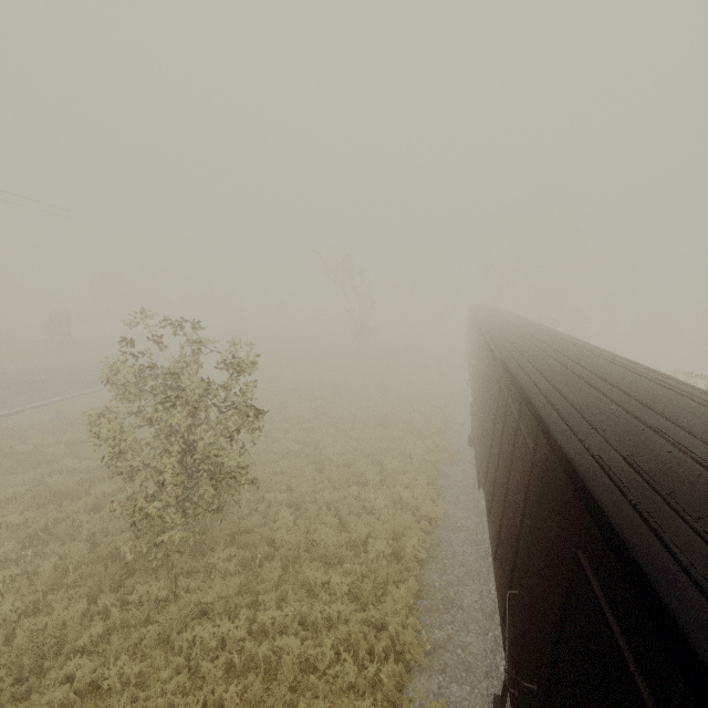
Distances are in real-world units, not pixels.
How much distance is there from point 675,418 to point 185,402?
812cm

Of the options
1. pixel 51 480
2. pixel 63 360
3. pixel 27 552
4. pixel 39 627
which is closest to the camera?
pixel 39 627

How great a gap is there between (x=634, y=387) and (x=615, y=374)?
957 mm

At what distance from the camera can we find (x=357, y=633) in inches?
262

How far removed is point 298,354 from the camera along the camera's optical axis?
31766mm

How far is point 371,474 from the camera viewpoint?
12.4 m

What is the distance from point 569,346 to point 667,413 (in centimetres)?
563

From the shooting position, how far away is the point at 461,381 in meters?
25.9

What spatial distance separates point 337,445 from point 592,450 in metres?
11.8

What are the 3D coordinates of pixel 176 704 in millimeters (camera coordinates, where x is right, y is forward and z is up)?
(-2884, 5750, -5687)

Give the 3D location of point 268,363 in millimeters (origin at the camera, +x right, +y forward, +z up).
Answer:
(-6645, 27438, -729)

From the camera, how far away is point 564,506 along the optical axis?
3562 millimetres

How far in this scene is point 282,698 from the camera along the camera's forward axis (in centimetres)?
561

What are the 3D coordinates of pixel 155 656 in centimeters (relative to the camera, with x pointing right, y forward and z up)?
(-366, 653, -558)

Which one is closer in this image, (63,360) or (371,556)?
(371,556)

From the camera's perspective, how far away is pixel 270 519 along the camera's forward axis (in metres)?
10.3

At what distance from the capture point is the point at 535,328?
14.5 m

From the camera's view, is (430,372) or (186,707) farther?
(430,372)

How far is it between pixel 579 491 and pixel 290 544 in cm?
790

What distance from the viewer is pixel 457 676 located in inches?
239

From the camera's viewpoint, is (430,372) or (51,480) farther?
(430,372)

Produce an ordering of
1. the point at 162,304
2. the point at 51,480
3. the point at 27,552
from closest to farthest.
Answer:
the point at 27,552 < the point at 51,480 < the point at 162,304

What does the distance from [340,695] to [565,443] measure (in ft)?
19.9
